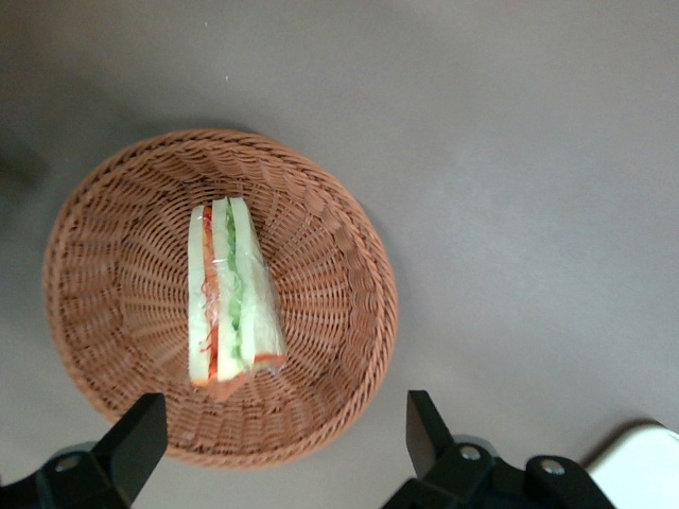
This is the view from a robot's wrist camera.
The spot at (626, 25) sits 326 mm from the camera.
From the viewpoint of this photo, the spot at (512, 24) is 328 mm away.
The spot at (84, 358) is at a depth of 359 mm.
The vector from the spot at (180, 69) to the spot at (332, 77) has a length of 128 mm.
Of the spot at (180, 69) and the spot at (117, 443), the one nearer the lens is the spot at (117, 443).
